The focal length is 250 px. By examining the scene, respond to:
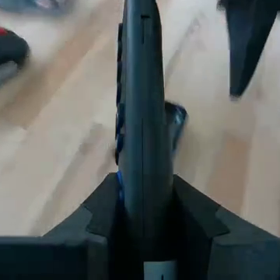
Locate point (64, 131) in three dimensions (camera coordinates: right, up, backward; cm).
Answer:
(-6.2, 0.7, -20.3)

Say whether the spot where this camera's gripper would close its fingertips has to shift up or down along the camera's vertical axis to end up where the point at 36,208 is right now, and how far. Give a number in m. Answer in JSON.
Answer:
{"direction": "down", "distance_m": 0.027}

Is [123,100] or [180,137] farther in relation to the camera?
[180,137]

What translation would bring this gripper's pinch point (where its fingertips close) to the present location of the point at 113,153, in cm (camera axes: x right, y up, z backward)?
(-2.2, 0.9, -9.2)

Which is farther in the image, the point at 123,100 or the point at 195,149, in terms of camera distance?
the point at 195,149

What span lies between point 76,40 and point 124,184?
229 millimetres

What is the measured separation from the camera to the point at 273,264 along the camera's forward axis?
44 mm

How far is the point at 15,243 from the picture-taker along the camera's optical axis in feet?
0.108

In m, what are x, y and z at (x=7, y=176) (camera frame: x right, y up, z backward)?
(-0.096, -0.026, -0.174)

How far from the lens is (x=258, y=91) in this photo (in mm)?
278

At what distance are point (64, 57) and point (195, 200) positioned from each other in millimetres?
216

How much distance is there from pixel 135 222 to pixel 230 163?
0.167 metres

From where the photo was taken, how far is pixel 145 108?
0.282 feet

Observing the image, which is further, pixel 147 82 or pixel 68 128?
pixel 68 128

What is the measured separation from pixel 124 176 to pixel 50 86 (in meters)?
0.174

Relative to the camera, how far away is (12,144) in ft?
0.614

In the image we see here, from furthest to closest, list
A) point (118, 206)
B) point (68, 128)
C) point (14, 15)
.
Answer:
point (14, 15) → point (68, 128) → point (118, 206)

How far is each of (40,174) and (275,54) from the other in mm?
305

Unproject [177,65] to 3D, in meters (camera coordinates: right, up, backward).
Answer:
(0.040, 0.079, -0.274)

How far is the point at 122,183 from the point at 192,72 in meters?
0.217

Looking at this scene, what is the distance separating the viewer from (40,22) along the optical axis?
0.876ft

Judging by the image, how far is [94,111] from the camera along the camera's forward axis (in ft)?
0.721

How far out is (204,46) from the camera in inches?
11.89

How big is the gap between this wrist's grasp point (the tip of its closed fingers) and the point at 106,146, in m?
0.100

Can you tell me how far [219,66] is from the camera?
288mm

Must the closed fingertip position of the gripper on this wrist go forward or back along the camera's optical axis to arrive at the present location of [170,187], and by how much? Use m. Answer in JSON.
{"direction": "back", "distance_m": 0.029}

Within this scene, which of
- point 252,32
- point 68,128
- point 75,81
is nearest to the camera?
point 252,32
